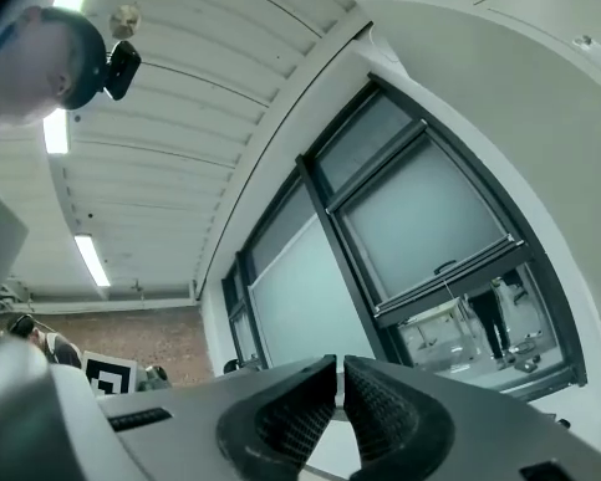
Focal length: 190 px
Question: Checking: how far is the spot at 215,349 from the spot at 263,102? (Unit: cm) Digits only.
Answer: 336

Question: Which is nearest the camera out of the spot at 215,349 and the spot at 378,342?
Answer: spot at 378,342

Question: What depth would a depth sensor at the camera report for the spot at 263,102? (Unit: cm) Digits only.
Answer: 149

Question: Which sits in front relative to the camera, the spot at 400,183 or the spot at 356,153?
Answer: spot at 400,183

Question: Please report the distance between the lens and the spot at 240,329. (Unit: cm) Digits only.
Answer: 257

Question: How far is the spot at 176,333 from me, looking through this camera? (Unit: cm) Digits only.
Answer: 308

